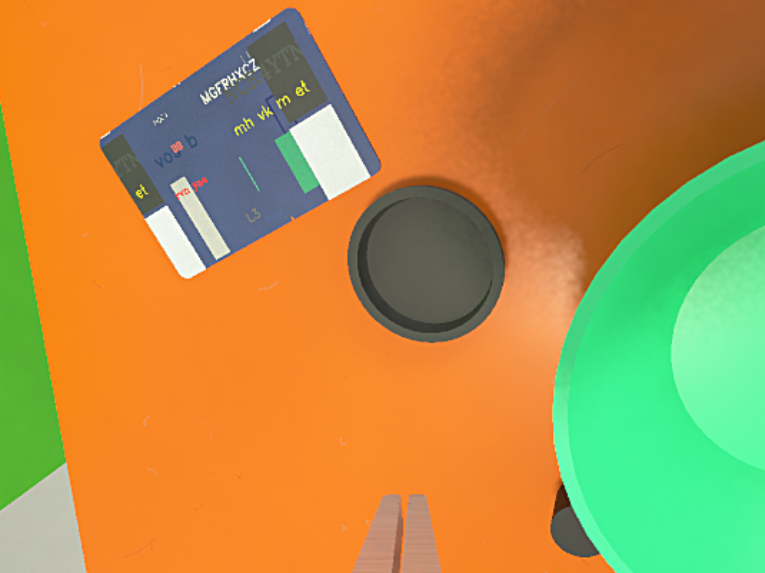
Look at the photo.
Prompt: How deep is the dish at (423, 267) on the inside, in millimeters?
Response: 6

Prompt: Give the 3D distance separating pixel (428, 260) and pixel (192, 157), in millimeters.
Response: 85

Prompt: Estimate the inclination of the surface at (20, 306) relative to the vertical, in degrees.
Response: 0

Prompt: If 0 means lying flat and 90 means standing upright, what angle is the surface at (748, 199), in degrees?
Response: 60

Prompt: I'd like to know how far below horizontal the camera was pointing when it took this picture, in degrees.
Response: 64

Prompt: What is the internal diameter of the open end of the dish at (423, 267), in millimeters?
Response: 44

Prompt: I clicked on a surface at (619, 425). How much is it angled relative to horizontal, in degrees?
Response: 60

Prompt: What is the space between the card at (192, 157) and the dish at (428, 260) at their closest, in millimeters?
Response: 8

